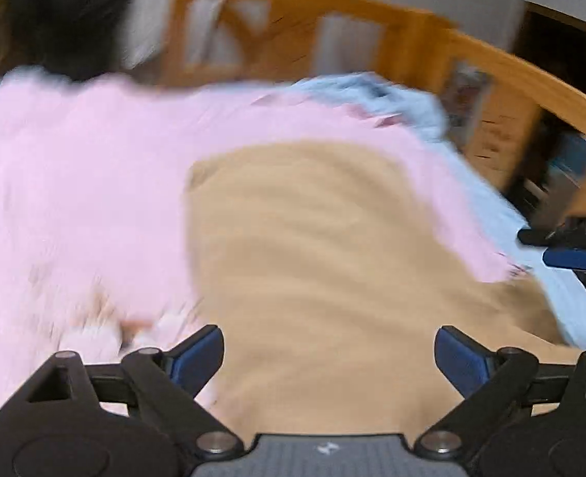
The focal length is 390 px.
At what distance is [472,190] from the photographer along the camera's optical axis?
603 millimetres

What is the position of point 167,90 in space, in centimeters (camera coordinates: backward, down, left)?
(-71.2, -29.6, 26.0)

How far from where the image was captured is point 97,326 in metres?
0.272

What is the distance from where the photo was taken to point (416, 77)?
31.12 inches

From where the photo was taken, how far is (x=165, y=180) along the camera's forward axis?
44.5 cm

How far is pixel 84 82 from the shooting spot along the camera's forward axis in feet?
2.759

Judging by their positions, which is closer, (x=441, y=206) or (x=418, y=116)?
(x=441, y=206)

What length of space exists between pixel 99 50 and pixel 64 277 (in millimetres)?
824

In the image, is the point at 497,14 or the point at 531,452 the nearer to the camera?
the point at 531,452

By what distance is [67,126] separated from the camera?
48.6 cm

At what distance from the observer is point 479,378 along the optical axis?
100mm

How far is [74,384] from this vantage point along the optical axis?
7.7 cm

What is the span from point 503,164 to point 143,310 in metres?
0.643

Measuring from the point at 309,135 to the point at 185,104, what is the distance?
22.2 centimetres

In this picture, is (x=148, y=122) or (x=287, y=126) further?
(x=287, y=126)

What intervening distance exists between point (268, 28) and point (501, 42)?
9.435 feet

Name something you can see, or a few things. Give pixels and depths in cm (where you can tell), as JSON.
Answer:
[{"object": "tan garment", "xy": [325, 252]}, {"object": "pink blanket", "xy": [47, 189], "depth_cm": 37.8}]

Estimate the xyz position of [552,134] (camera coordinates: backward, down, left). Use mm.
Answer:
(-2063, -700, -1709)
